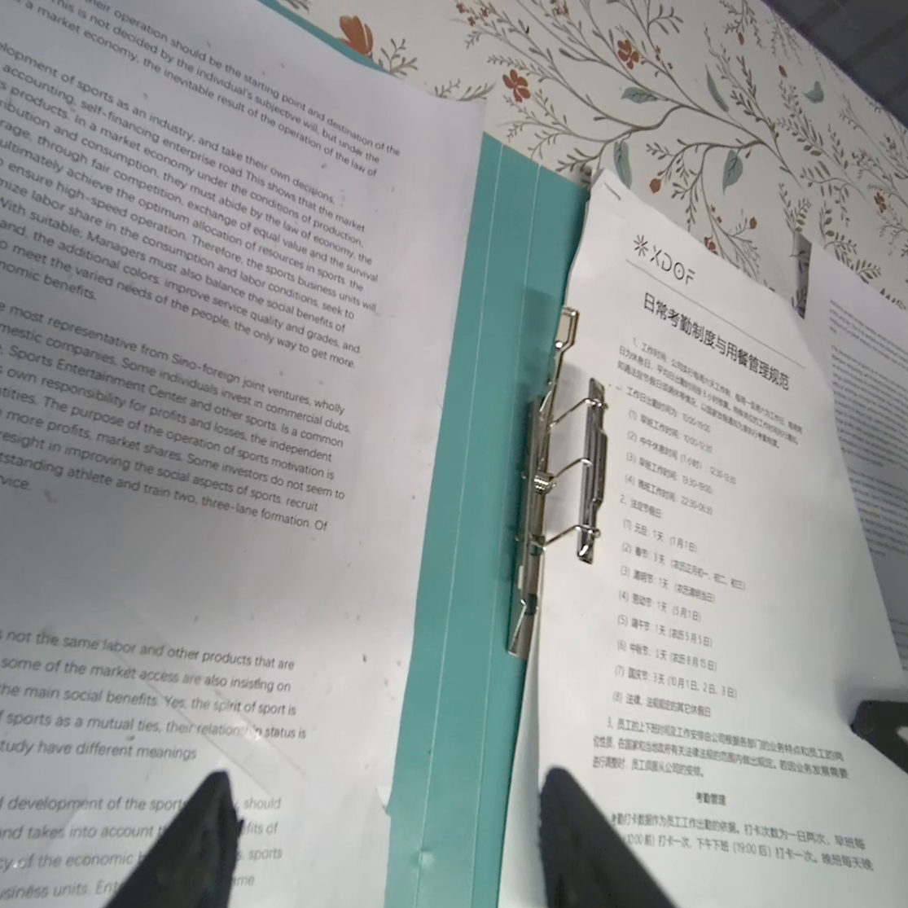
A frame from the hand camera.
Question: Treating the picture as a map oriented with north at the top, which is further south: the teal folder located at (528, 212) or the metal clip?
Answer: the metal clip

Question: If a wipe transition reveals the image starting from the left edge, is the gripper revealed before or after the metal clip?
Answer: before

